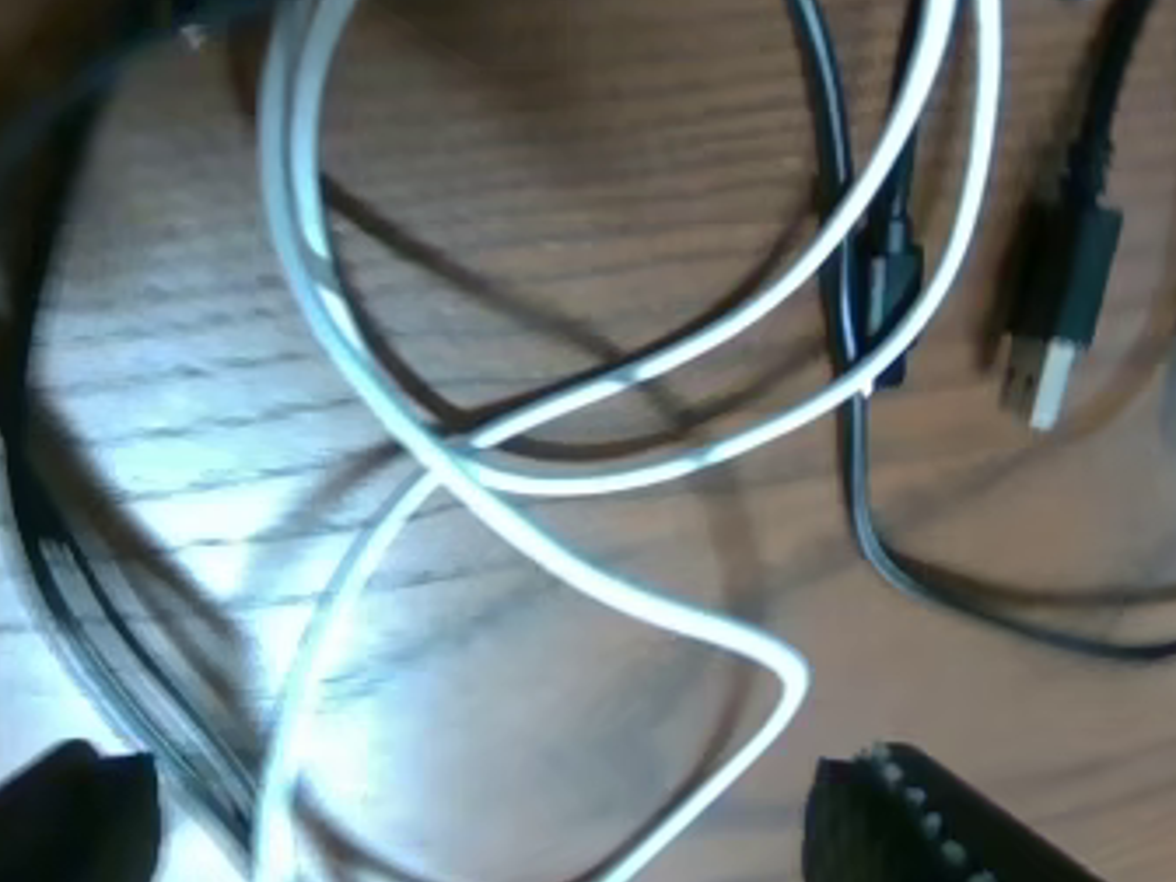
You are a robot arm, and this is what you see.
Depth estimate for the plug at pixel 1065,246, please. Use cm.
Around 17.2cm.

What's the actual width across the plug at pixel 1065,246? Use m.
About 0.012m across.

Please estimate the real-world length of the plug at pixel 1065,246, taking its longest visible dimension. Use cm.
Around 3.7cm, longest side.

